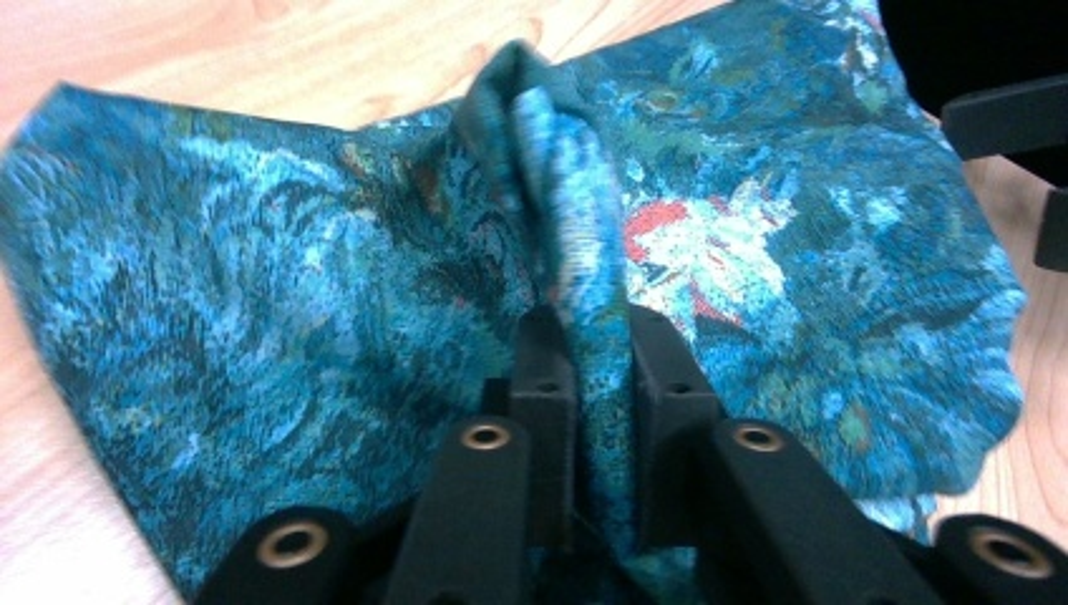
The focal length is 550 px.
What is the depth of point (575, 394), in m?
0.075
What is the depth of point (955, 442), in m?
0.104
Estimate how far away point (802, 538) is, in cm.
5.2
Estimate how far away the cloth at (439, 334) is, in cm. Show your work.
Actual span ≈ 17.3 cm
Edges: (58, 382), (1006, 264)
Span in the image = √((1006 − 58)² + (382 − 264)²) = 955 px
Distance = focal length × actual span ÷ span in the image = 550 × 17.3 ÷ 955 = 10.0 cm
